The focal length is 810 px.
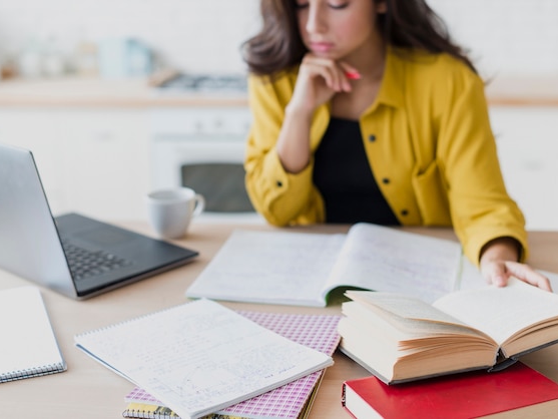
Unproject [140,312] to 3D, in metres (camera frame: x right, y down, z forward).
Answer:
(-0.21, 0.16, 1.25)

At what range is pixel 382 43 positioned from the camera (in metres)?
1.96

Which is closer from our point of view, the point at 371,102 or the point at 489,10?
the point at 371,102

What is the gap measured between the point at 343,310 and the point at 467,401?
22cm

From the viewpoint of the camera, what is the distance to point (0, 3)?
11.7 feet

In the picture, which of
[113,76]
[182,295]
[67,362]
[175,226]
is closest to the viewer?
[67,362]

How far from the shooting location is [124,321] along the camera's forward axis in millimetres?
1213

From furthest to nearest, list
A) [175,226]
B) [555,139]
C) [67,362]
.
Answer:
[555,139]
[175,226]
[67,362]

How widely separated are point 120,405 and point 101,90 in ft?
7.59

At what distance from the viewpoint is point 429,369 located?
95 centimetres

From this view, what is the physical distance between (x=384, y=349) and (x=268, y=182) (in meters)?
0.82

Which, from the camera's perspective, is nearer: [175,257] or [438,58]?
[175,257]

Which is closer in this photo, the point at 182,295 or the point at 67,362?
the point at 67,362

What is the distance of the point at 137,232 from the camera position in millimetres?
1623

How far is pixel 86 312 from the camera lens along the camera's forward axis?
1.25m

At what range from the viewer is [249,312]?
4.04 ft

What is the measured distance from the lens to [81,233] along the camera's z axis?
159cm

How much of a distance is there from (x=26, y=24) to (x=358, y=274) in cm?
275

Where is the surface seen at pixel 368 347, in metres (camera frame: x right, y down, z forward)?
(0.11, 0.17, 1.01)

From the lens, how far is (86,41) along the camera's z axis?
355 centimetres

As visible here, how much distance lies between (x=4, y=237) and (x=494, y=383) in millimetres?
842

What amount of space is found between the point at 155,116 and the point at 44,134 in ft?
1.46

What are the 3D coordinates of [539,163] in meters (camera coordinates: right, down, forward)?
(0.93, -0.16, 2.88)
